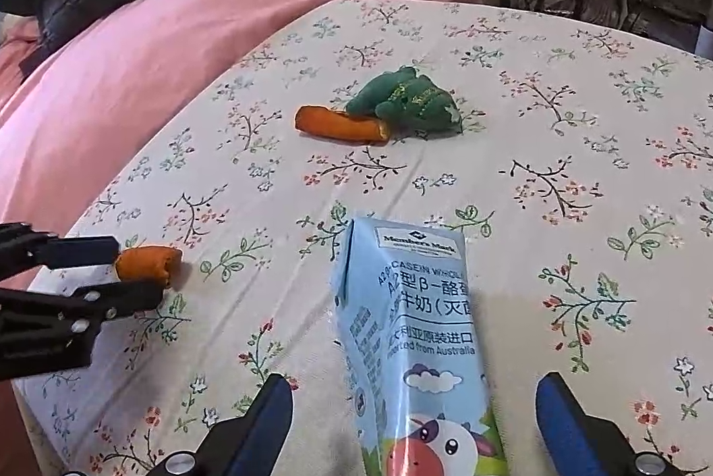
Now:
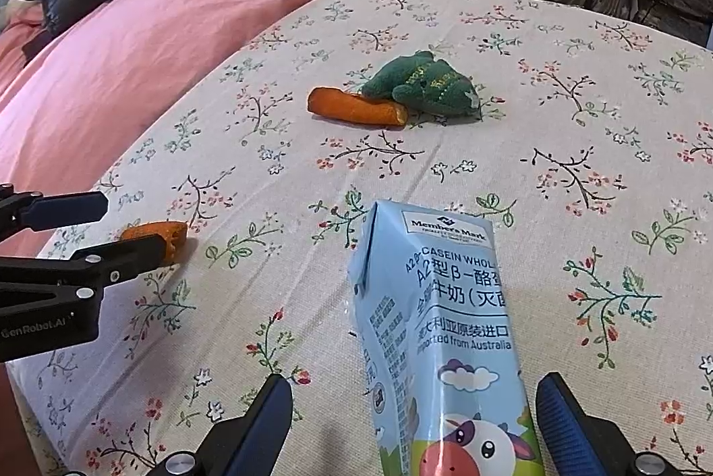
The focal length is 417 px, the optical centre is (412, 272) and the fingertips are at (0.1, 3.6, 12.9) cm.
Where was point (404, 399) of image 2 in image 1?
[379, 402]
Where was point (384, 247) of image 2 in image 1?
[360, 261]
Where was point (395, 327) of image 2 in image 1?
[372, 335]
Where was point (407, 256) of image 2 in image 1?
[379, 270]
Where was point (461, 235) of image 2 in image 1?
[431, 249]
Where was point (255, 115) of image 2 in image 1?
[245, 133]
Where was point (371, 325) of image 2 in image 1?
[351, 334]
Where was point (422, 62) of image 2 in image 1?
[404, 78]
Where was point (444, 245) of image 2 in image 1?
[413, 258]
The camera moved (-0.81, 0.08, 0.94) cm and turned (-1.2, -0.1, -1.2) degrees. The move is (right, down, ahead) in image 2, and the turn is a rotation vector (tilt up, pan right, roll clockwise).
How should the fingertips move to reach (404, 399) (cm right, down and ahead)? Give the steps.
In image 1: (379, 402)
Lens distortion: small
Corrected for the turn = (379, 402) rotated by (1.2, 0.1, 1.2) degrees = (377, 392)
Shift in x = 377 − 404 = -27 px
Pixels from centre = 377 − 412 = -35 px
Depth = (focal length × move right − pixels from centre × move ahead) / shift = (417 × (-0.81) − (-35) × 0.94) / (-27) = (-337.77 − (-32.9)) / (-27) = -304.87 / (-27) = 11.3 cm
Right of the camera ≈ -0.2 cm
Down from the camera ≈ 3.6 cm
Offset = (right, down, depth) − fingertips = (-0.2, 3.6, 11.3) − (0.1, 3.6, 12.9) = (-0.3, 0.0, -1.6) cm
Would the fingertips close on that exact spot? yes
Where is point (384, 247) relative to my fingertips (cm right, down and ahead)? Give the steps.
In image 1: (360, 261)
Lens distortion: small
Corrected for the turn = (360, 261) rotated by (1.2, 0.1, 1.2) degrees = (361, 251)
Shift in x = 361 − 384 = -23 px
Pixels from centre = 361 − 412 = -51 px
Depth = (focal length × move right − pixels from centre × move ahead) / shift = (417 × (-0.81) − (-51) × 0.94) / (-23) = (-337.77 − (-47.94)) / (-23) = -289.83 / (-23) = 12.6 cm
Right of the camera = (x − centre x) × depth / focal length = (384 − 412) × 12.6 / 417 = -0.8 cm
Down from the camera = (y − centre y) × depth / focal length = (247 − 272) × 12.6 / 417 = -0.8 cm
Offset = (right, down, depth) − fingertips = (-0.8, -0.8, 12.6) − (0.1, 3.6, 12.9) = (-0.9, -4.4, -0.3) cm
Would the fingertips close on that exact spot? no
